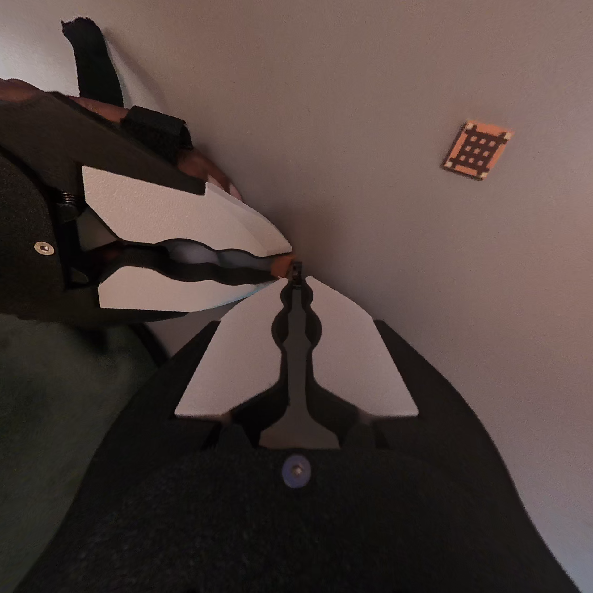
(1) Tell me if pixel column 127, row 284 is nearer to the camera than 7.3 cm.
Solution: No.
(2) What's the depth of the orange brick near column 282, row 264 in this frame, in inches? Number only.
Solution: 5.7
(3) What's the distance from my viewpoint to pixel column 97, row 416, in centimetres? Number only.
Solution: 19.3
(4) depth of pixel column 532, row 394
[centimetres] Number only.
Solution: 11.5
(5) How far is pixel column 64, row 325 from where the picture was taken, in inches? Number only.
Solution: 8.0
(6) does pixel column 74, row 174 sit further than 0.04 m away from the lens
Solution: Yes.
